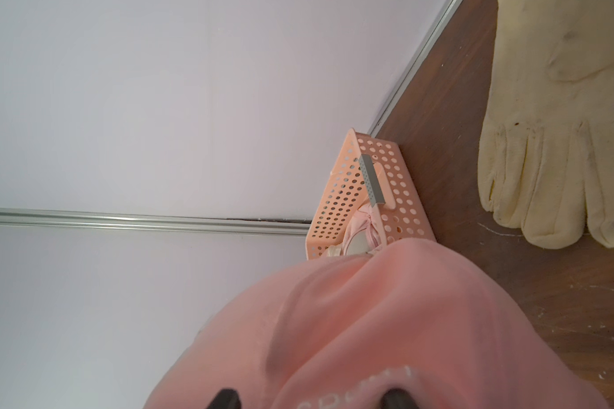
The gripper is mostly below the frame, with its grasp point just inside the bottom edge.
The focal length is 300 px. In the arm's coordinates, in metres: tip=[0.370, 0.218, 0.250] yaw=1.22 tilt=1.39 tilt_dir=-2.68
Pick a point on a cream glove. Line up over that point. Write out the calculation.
Cream glove: pixel (577, 104)
Where the gripper would land: (298, 404)
Gap right in the picture ≈ -0.029 m, after correcting for the viewing angle (in raw pixels, the point is right of the landing spot)
Gap up in the picture ≈ 0.169 m
Picture right, in the arm's axes = (cos(yaw), sin(yaw)) = (cos(1.22), sin(1.22)) = (0.344, 0.939)
Picture up, in the arm's axes = (-sin(yaw), cos(yaw)) = (-0.939, 0.344)
Move = gap right × picture right + gap up × picture up = -0.029 × (0.344, 0.939) + 0.169 × (-0.939, 0.344) = (-0.169, 0.031) m
New position = tip + move = (0.370, 0.218) + (-0.169, 0.031) = (0.201, 0.249) m
Distance to move = √((-0.169)² + 0.031²) = 0.172 m
Lined up to begin with (within 0.02 m)? 0.172 ≥ 0.02, so no
